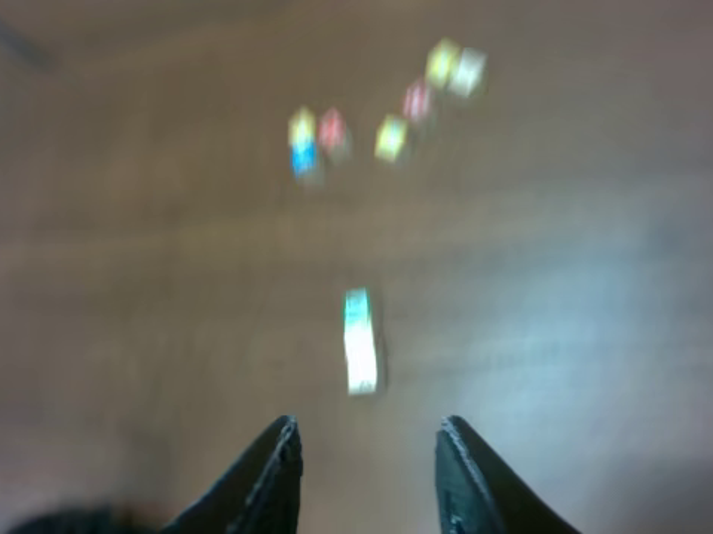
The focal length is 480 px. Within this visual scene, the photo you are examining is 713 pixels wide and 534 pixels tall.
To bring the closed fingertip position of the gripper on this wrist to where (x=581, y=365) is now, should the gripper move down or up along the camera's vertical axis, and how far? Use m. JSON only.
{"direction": "down", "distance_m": 0.054}

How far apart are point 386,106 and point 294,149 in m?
0.126

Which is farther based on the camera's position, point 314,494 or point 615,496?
point 314,494

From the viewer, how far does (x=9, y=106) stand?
96.4 centimetres

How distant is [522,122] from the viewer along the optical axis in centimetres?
51.9

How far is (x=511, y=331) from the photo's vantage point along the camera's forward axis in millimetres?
457

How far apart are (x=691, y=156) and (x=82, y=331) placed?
0.769 metres

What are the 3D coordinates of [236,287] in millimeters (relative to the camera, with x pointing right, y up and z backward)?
(-149, -25, -603)

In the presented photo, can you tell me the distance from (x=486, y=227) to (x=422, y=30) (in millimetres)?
291

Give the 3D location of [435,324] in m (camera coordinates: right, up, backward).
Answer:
(0.081, -0.058, -0.489)

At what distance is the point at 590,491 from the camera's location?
15.48 inches

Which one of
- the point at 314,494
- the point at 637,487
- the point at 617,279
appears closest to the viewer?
the point at 637,487

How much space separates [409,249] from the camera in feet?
1.723

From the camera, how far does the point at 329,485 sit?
18.99 inches

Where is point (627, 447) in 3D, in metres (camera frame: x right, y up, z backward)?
(0.224, -0.149, -0.392)

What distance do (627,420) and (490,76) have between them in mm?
388

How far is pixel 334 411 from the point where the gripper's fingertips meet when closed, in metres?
0.425

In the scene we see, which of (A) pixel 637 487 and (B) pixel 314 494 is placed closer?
(A) pixel 637 487

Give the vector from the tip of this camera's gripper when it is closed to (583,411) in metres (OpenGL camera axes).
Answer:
(0.195, -0.091, -0.318)

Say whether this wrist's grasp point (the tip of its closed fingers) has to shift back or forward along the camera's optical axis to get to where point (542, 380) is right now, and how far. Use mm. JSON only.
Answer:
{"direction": "forward", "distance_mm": 338}

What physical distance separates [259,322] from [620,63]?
1.599ft

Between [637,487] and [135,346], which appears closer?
[637,487]

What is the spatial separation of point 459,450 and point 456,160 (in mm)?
491

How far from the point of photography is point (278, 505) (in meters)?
0.081

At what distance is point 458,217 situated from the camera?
0.514m

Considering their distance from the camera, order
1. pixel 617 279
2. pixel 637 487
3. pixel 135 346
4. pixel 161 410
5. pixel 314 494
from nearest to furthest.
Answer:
pixel 637 487, pixel 617 279, pixel 314 494, pixel 161 410, pixel 135 346

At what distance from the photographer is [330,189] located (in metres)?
0.592
